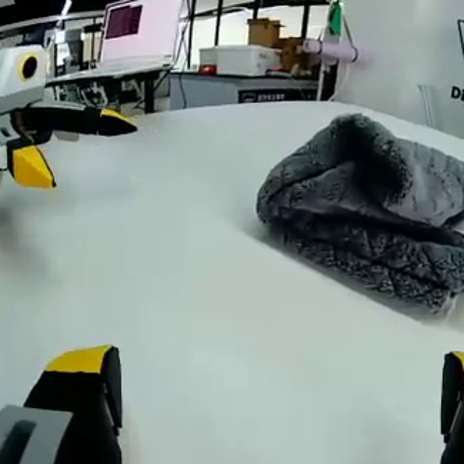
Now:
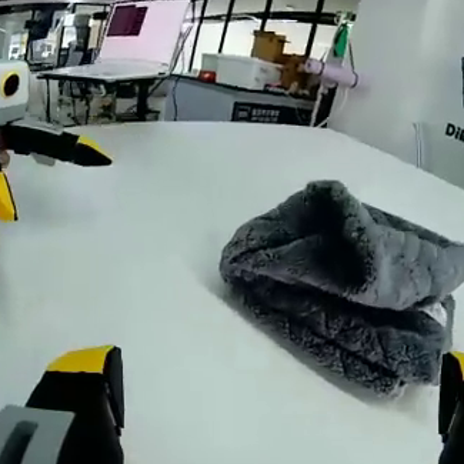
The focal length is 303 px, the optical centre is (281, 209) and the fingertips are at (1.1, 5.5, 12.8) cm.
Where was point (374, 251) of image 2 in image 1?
[407, 158]
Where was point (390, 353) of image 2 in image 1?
[437, 263]
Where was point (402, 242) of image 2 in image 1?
[430, 154]
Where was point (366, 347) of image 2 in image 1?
[412, 260]
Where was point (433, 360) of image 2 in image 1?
out of view
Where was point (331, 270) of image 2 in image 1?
[368, 191]
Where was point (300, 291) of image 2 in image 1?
[339, 219]
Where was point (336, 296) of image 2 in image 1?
[374, 218]
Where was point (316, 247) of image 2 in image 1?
[349, 174]
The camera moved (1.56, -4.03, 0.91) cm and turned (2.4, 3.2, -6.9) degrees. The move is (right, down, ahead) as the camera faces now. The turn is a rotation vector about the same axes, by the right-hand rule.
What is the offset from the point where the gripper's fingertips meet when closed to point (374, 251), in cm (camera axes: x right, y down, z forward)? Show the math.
Same point in image 1: (407, 158)
Lens distortion: too large to triangulate
Estimated depth ≈ 17.2 cm
Right of the camera ≈ 5.5 cm
Down from the camera ≈ 2.5 cm
From the fingertips = (right, down, depth) − fingertips = (5.5, 2.5, 17.2) − (1.1, 5.5, 12.8) = (4.4, -3.0, 4.4) cm
If I closed now, would that point be between the fingertips? no
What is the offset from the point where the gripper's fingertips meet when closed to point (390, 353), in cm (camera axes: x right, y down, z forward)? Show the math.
Same point in image 1: (437, 263)
Lens distortion: too large to triangulate
Estimated depth ≈ 17.9 cm
Right of the camera ≈ 7.4 cm
Down from the camera ≈ 9.8 cm
From the fingertips = (right, down, depth) − fingertips = (7.4, 9.8, 17.9) − (1.1, 5.5, 12.8) = (6.3, 4.3, 5.1) cm
If I closed now, would that point be between the fingertips? no
